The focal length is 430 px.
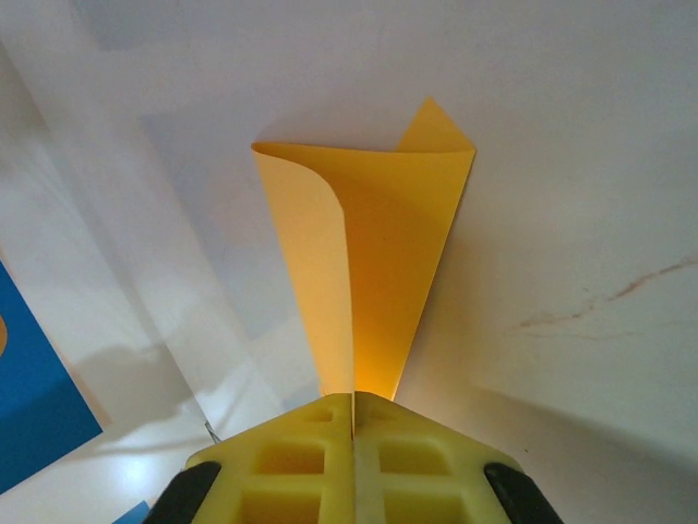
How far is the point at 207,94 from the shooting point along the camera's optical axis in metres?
0.151

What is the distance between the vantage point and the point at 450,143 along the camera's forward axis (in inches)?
3.18

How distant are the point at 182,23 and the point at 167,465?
687mm

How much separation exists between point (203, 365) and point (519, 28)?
1.434ft

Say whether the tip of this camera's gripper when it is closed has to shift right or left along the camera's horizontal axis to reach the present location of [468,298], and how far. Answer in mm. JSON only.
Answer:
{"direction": "right", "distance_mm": 26}

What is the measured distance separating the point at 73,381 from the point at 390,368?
642 mm

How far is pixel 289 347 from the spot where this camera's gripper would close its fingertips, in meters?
0.115

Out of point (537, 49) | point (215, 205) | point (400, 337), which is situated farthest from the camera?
point (215, 205)

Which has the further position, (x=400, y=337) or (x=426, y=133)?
(x=400, y=337)

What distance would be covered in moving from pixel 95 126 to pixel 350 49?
0.316 metres

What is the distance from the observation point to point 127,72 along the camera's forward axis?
211 mm

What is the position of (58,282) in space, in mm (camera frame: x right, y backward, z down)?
(-411, -604, 29)

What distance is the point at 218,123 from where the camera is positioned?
15.5 centimetres

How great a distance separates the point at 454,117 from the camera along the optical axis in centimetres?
7.8

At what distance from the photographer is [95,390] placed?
2.021 ft

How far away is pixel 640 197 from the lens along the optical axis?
60 millimetres

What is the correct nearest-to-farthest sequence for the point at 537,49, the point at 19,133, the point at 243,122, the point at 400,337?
the point at 537,49 < the point at 400,337 < the point at 243,122 < the point at 19,133

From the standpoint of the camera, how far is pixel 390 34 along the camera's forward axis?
3.16 inches

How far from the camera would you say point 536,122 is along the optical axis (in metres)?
0.067

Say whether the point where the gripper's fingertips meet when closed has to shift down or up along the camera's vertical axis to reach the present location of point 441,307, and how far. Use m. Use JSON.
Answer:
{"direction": "up", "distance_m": 0.023}

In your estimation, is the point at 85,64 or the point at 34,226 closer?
the point at 85,64

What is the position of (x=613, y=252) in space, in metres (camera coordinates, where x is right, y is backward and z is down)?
(0.041, -0.066, -0.001)

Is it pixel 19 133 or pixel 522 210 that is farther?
pixel 19 133

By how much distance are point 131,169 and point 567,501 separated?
31.0cm

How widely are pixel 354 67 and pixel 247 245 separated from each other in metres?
0.111

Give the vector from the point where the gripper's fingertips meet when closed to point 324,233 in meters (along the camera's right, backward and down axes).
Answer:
(-0.008, -0.032, -0.042)

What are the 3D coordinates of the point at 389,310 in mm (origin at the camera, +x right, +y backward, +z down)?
(11, -111, 13)
